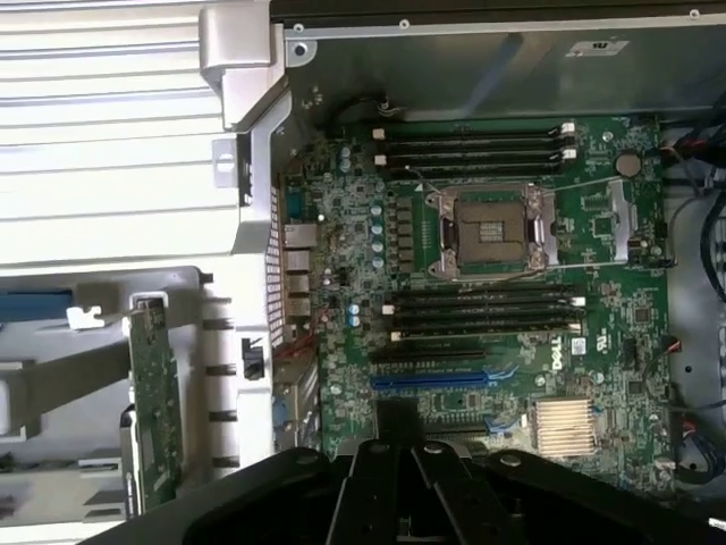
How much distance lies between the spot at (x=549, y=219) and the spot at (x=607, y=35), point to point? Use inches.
around 5.7 inches
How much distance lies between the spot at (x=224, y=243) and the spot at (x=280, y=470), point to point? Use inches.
around 12.2 inches
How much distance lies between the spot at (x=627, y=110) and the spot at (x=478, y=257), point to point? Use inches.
around 6.5 inches
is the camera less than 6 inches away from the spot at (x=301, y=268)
no
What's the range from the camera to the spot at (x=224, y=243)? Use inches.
around 15.0 inches
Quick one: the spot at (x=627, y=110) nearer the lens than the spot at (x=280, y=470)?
no
